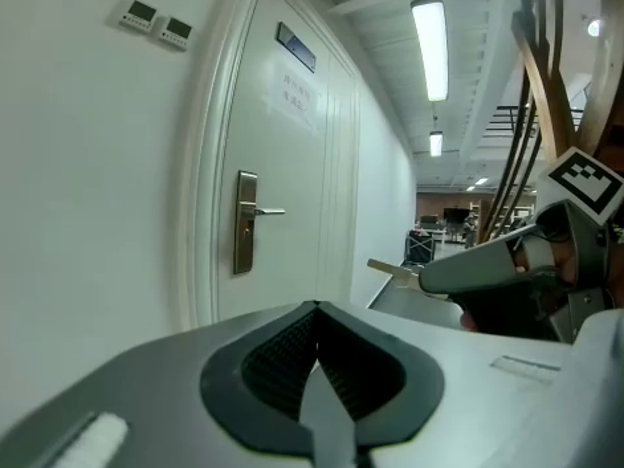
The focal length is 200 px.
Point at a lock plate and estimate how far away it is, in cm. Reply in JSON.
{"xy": [247, 220], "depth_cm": 61.6}
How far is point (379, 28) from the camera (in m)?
1.278
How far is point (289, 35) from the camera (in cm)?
71.0
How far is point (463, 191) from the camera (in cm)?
407.4
